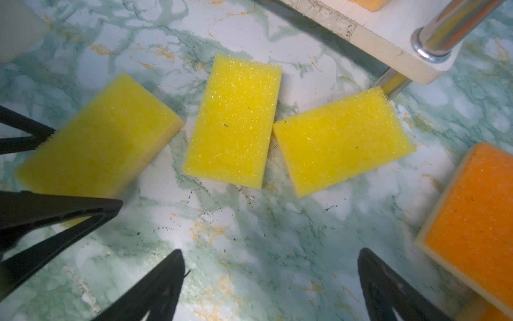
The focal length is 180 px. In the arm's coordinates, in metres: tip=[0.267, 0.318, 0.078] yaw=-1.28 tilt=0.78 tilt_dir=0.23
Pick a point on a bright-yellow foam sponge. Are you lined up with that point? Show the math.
Bright-yellow foam sponge: pixel (227, 152)
Going straight down, the gripper lands at: (263, 240)
Gap right in the image: about -0.033 m
Gap up in the image: about 0.069 m
Image right, in the arm's axes = (cos(yaw), sin(yaw)) = (cos(-1.28), sin(-1.28)) = (0.287, -0.958)
Image up, in the arm's axes = (-sin(yaw), cos(yaw)) = (0.958, 0.287)
Move = gap right * image right + gap up * image up = -0.033 * (0.287, -0.958) + 0.069 * (0.958, 0.287) = (0.057, 0.051) m
Target = tip + move = (0.267, 0.318) + (0.057, 0.051) = (0.324, 0.369) m
Distance to move = sqrt(0.057^2 + 0.051^2) = 0.076 m
Lined up (within 0.02 m)? 0.076 >= 0.02, so no
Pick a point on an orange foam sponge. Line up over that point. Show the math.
Orange foam sponge: pixel (465, 234)
Going straight down, the gripper lands at: (263, 240)
Gap right in the image: about 0.159 m
Gap up in the image: about 0.005 m
Image right, in the arm's axes = (cos(yaw), sin(yaw)) = (cos(-1.28), sin(-1.28)) = (0.287, -0.958)
Image up, in the arm's axes = (-sin(yaw), cos(yaw)) = (0.958, 0.287)
Move = gap right * image right + gap up * image up = 0.159 * (0.287, -0.958) + 0.005 * (0.958, 0.287) = (0.050, -0.151) m
Target = tip + move = (0.267, 0.318) + (0.050, -0.151) = (0.317, 0.167) m
Distance to move = sqrt(0.050^2 + (-0.151)^2) = 0.159 m
Lined up before moving (within 0.02 m)? 0.159 >= 0.02, so no
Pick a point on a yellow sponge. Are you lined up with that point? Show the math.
Yellow sponge: pixel (100, 151)
Going straight down, the gripper lands at: (263, 240)
Gap right in the image: about -0.138 m
Gap up in the image: about 0.068 m
Image right, in the arm's axes = (cos(yaw), sin(yaw)) = (cos(-1.28), sin(-1.28)) = (0.287, -0.958)
Image up, in the arm's axes = (-sin(yaw), cos(yaw)) = (0.958, 0.287)
Move = gap right * image right + gap up * image up = -0.138 * (0.287, -0.958) + 0.068 * (0.958, 0.287) = (0.026, 0.152) m
Target = tip + move = (0.267, 0.318) + (0.026, 0.152) = (0.293, 0.470) m
Distance to move = sqrt(0.026^2 + 0.152^2) = 0.154 m
Lined up (within 0.02 m)? 0.154 >= 0.02, so no
